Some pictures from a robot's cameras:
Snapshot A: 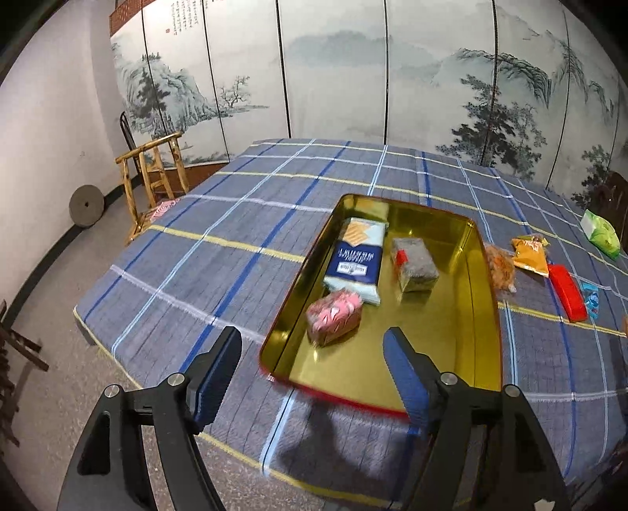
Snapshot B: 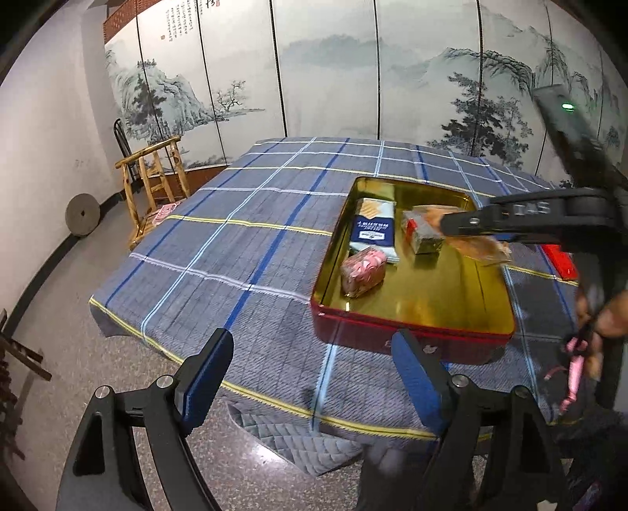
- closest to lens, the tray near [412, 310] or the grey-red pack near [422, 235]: tray
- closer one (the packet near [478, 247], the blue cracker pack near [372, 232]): packet
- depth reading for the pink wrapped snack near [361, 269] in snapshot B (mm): 220
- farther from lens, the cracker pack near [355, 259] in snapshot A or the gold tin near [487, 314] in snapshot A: cracker pack
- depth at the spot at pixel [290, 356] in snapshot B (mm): 198
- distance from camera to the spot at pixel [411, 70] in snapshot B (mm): 758
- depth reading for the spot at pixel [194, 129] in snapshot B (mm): 1288
